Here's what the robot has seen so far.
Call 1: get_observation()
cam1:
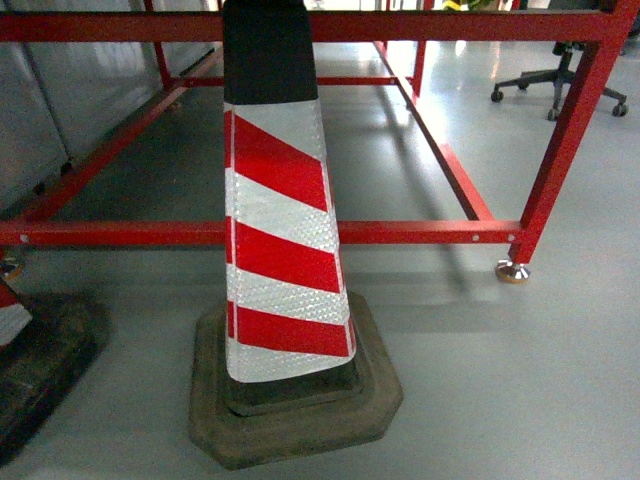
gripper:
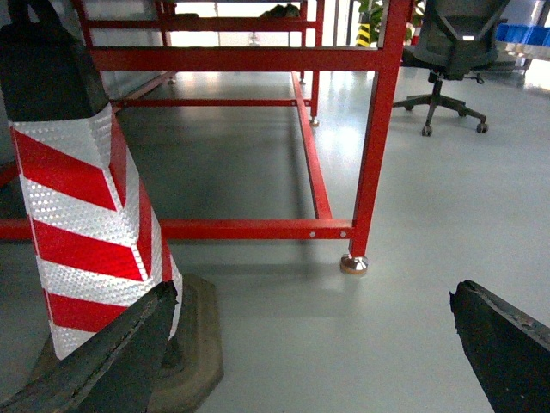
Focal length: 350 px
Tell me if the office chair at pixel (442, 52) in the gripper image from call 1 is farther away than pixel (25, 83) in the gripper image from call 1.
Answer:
Yep.
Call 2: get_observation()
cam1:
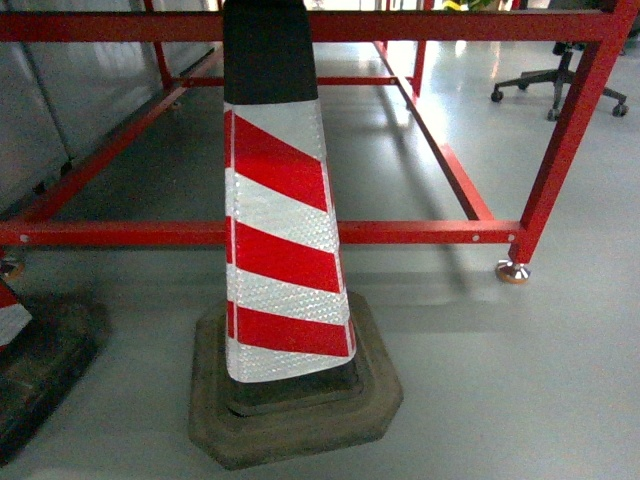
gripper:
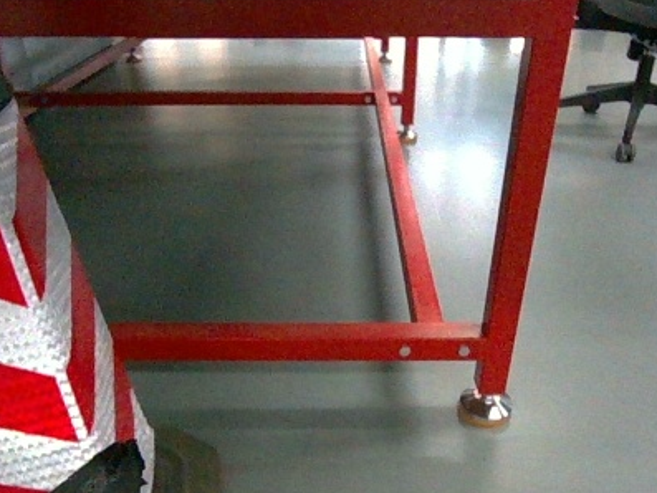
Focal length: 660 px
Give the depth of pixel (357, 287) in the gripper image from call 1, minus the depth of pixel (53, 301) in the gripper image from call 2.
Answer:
0.358 m.
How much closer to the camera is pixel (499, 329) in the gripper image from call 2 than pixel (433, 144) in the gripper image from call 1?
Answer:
0.931 m.
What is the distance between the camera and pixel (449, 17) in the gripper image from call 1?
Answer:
1.711 m.
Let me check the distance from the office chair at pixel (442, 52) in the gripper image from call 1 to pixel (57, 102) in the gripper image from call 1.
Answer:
1.916 m.
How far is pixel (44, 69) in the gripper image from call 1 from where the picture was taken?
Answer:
0.426 m.
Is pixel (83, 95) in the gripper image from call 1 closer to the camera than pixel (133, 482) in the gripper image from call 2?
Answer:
Nope.
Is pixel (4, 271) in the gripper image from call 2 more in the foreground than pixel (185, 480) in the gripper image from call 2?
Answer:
Yep.
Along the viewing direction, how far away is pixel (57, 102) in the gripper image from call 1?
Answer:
0.441 m.
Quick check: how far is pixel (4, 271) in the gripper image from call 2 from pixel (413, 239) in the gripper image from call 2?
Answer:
0.739 m.
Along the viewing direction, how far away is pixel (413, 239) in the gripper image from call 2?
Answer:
1.132 m.
